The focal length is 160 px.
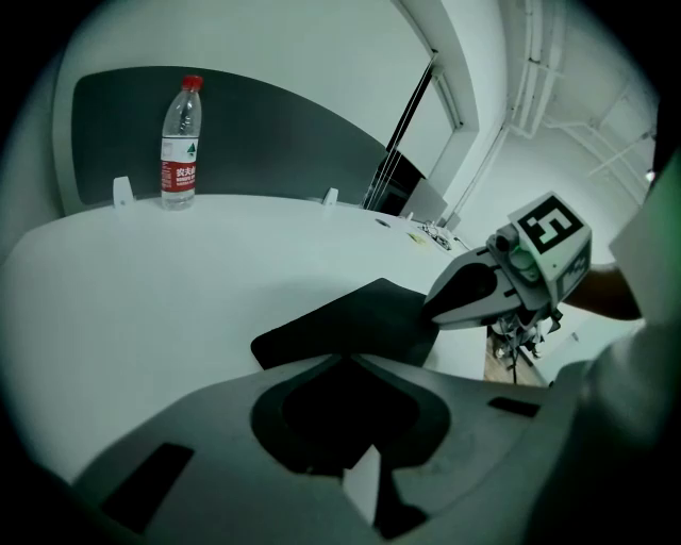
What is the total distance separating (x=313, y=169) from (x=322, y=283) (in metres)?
0.351

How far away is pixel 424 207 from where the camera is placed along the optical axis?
3.130ft

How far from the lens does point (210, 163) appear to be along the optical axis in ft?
0.763

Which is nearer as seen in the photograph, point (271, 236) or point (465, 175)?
point (271, 236)

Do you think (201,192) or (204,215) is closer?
(204,215)

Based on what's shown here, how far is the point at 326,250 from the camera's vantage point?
28.5 cm

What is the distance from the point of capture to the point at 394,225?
658 mm

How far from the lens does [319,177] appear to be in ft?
1.377

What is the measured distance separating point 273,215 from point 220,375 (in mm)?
300

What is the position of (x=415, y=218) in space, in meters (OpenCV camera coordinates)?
(0.493, -0.372, 0.999)

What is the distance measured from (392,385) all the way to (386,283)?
8.19 inches

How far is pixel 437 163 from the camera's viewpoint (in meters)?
1.203

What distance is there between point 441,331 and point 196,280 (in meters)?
0.338

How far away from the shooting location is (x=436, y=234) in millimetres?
879

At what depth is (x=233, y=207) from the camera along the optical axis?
0.276 meters

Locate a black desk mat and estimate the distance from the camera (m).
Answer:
(351, 325), 0.163 m

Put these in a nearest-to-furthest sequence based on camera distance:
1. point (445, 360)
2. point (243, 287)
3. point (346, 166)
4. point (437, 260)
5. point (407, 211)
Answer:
point (243, 287) → point (445, 360) → point (346, 166) → point (437, 260) → point (407, 211)

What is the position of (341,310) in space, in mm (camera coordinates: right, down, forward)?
(-2, 42, 180)

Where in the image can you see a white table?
(160, 287)

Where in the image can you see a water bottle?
[178,145]
